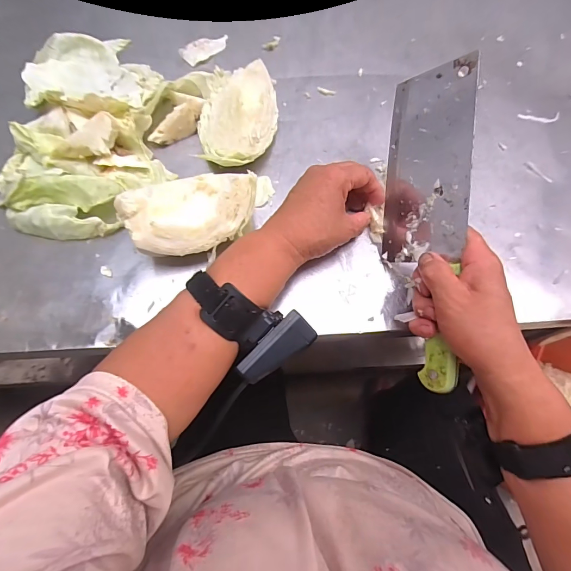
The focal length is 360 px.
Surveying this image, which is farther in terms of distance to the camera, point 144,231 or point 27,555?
point 144,231

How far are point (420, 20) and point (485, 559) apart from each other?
67.7cm

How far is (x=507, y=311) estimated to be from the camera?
0.897 feet

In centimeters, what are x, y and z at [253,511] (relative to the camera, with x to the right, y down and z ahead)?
(-2.5, 17.5, 28.0)

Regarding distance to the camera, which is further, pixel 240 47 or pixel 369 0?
pixel 369 0

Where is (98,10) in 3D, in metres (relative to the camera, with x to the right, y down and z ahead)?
(-0.274, -0.404, 0.533)

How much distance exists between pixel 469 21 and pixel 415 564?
0.697 m

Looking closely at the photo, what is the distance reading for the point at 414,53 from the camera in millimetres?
524

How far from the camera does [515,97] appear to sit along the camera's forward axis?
1.619ft

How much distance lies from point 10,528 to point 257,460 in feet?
0.997

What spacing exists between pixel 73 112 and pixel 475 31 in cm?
57.5

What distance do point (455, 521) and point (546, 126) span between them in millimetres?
496

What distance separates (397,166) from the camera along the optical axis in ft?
1.194

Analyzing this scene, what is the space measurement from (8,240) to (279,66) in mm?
402

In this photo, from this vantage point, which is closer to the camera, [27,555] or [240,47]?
[27,555]

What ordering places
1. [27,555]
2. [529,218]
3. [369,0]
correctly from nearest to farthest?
[27,555] < [529,218] < [369,0]

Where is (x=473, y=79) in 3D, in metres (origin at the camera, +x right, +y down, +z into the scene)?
(0.159, -0.173, 0.305)

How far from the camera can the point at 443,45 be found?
0.532 m

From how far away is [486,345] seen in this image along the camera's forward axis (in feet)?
0.873

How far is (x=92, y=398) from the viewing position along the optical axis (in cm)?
24.2

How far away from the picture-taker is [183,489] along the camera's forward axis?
43.1cm

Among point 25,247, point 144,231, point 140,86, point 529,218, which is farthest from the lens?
point 140,86

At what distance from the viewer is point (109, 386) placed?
0.252 m
